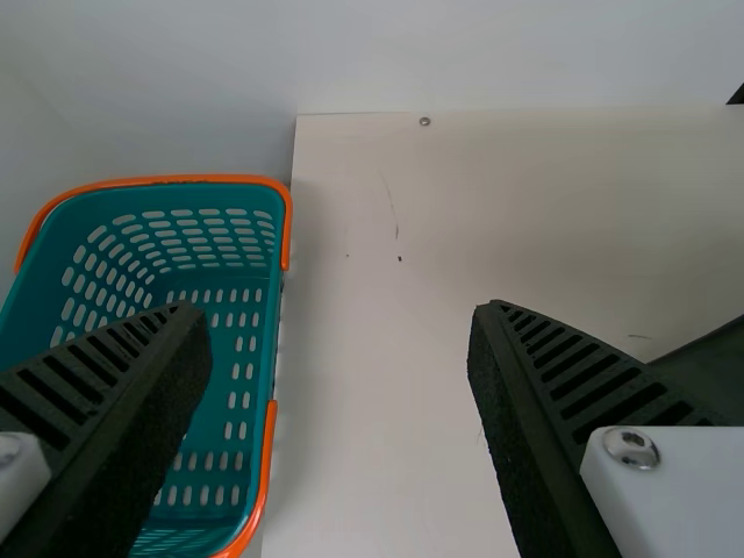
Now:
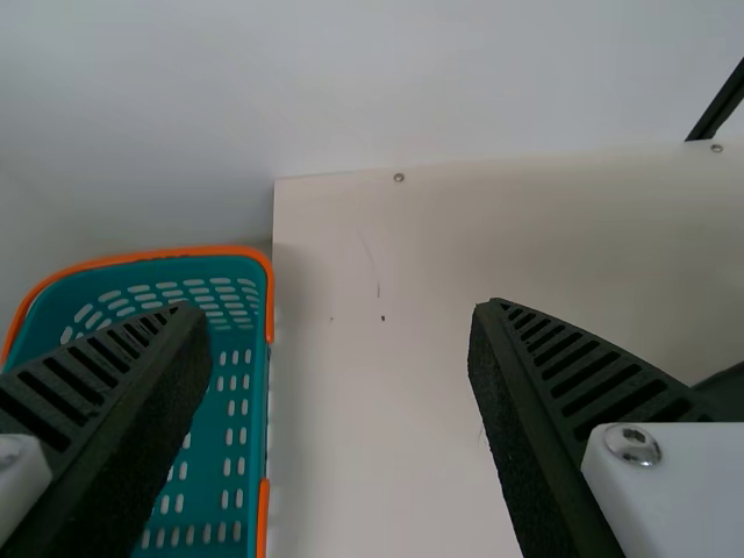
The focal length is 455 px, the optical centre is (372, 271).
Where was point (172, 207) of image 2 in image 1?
[190, 139]
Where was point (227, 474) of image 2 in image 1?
[231, 407]
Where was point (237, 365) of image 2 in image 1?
[247, 303]
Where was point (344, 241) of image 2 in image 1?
[364, 180]
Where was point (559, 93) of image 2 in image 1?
[600, 40]
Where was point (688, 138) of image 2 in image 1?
[730, 101]
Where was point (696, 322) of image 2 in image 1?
[721, 284]
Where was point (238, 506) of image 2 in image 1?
[241, 437]
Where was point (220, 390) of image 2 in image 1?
[228, 325]
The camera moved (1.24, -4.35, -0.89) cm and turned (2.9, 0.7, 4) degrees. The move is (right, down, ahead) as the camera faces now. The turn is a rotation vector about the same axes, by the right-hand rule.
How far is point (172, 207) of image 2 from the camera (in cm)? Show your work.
In image 1: (190, 139)
Lens distortion: small
Corrected for the turn = (190, 139) rotated by (-2.9, -0.7, -4) degrees = (178, 176)
Shift in y = 176 − 207 = -31 px
Pixels from centre = 176 − 271 = -95 px
Depth = (focal length × move down − pixels from centre × move ahead) ÷ shift = (455 × (-4.35) − (-95) × (-0.89)) ÷ (-31) = (-1979.25 − 84.55) ÷ (-31) = -2063.8 ÷ (-31) = 66.6 cm
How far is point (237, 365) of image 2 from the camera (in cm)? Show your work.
In image 1: (247, 303)
Lens distortion: small
Corrected for the turn = (247, 303) rotated by (-2.9, -0.7, -4) degrees = (244, 335)
Shift in y = 335 − 365 = -30 px
Pixels from centre = 335 − 271 = 64 px
Depth = (focal length × move down − pixels from centre × move ahead) ÷ shift = (455 × (-4.35) − 64 × (-0.89)) ÷ (-30) = (-1979.25 − (-56.96)) ÷ (-30) = -1922.29 ÷ (-30) = 64.1 cm
